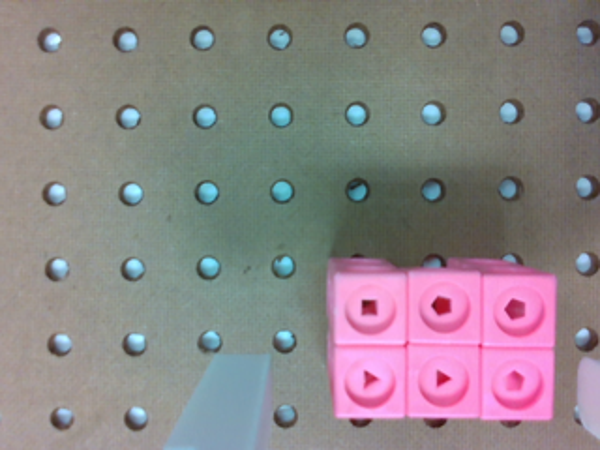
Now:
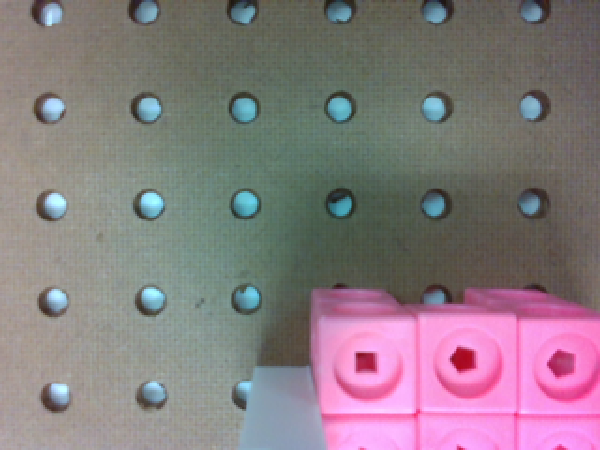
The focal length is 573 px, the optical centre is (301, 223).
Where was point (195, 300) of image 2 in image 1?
[243, 268]
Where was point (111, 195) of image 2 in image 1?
[177, 185]
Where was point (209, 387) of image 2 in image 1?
[254, 335]
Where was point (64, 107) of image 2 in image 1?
[140, 116]
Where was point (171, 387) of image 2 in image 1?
[225, 335]
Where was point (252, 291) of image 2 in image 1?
[287, 260]
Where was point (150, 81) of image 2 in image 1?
[208, 95]
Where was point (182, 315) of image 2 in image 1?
[233, 280]
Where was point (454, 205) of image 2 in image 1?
[447, 191]
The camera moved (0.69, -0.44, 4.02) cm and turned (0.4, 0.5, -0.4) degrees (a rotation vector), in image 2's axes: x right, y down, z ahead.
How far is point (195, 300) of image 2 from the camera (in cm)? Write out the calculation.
In image 1: (243, 268)
Lens distortion: small
Without the rotation = (243, 268) rotated by (-0.4, -0.5, 0.4) degrees = (238, 272)
Shift in x = 238 - 195 = 43 px
Pixels from centre = 238 - 301 = -63 px
Depth = (focal length · move right - pixels from centre · move ahead) / shift = (573 · 0.69 - (-63) · 4.02) / 43 = (395.37 - (-253.26)) / 43 = 648.63 / 43 = 15.1 cm
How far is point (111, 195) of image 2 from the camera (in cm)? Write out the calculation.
In image 1: (177, 185)
Lens distortion: small
Without the rotation = (177, 185) rotated by (-0.4, -0.5, 0.4) degrees = (172, 188)
Shift in x = 172 - 111 = 61 px
Pixels from centre = 172 - 301 = -129 px
Depth = (focal length · move right - pixels from centre · move ahead) / shift = (573 · 0.69 - (-129) · 4.02) / 61 = (395.37 - (-518.58)) / 61 = 913.95 / 61 = 15.0 cm
